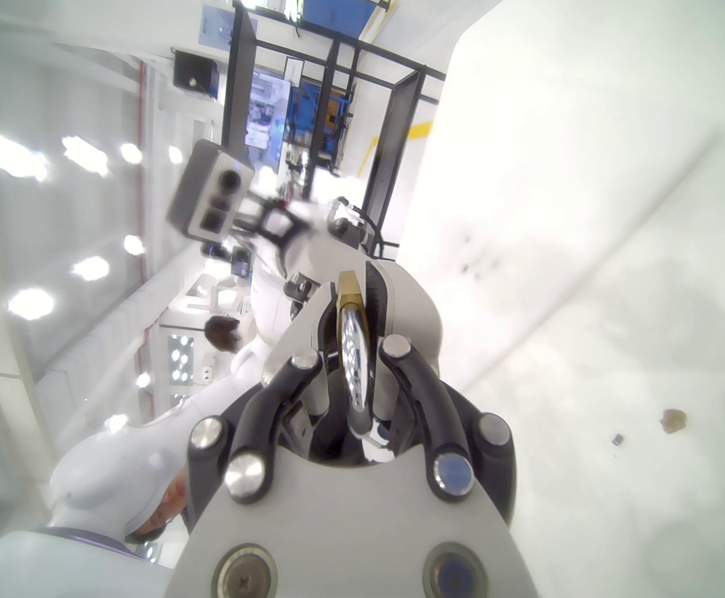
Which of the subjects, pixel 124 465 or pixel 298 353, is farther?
pixel 124 465

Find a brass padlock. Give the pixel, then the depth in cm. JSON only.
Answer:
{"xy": [349, 301], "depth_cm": 11.1}

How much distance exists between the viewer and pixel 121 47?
2.38m

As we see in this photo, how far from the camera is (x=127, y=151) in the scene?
3.39 metres

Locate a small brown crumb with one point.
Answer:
[674,419]

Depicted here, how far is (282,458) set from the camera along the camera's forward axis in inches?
2.53

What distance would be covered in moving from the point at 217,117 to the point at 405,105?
4.01 m

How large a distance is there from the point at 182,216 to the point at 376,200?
1.15m

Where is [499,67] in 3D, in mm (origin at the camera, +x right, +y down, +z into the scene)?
(159, -270, 300)

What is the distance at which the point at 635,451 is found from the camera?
15.6 centimetres

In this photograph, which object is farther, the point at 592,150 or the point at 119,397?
the point at 119,397

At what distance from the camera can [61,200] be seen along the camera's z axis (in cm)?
267.8

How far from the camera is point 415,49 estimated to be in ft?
7.10

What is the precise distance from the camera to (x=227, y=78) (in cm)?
79.6

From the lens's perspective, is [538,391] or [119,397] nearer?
[538,391]

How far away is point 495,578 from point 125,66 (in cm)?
507.1

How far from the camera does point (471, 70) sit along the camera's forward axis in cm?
35.1

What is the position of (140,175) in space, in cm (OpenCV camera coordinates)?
(-324.1, -179.7, 373.7)

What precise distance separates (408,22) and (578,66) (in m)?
3.20
